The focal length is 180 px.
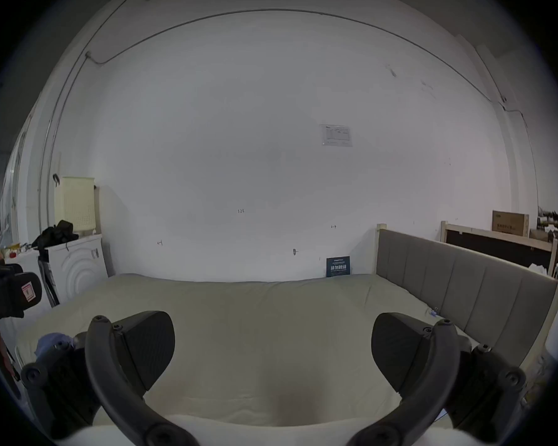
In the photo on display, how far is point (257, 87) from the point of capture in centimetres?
103.0

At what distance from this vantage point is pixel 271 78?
1.027m

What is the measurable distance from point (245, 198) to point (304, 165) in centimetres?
43.3

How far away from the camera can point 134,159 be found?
102.3cm

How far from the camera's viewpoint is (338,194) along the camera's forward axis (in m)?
1.130

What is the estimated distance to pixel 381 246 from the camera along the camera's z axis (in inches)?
40.74

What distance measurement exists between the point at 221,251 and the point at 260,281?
323mm

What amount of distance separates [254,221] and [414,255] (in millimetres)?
939

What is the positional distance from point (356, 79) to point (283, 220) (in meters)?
1.317

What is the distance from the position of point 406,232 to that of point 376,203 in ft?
1.249

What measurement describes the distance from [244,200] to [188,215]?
15.69 inches

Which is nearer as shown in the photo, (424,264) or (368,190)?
(424,264)

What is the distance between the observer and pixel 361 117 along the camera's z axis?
1.088 metres

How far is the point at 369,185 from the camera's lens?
3.724 ft

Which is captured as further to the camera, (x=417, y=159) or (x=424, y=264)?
(x=417, y=159)

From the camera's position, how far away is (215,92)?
1.011m

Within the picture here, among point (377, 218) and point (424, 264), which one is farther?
point (377, 218)

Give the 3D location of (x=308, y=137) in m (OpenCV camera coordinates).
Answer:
(0.194, -0.568, 1.090)

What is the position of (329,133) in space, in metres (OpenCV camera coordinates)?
(0.348, -0.618, 1.093)

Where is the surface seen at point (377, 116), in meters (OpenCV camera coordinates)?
(0.775, -0.835, 1.091)

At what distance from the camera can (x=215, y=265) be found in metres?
1.124
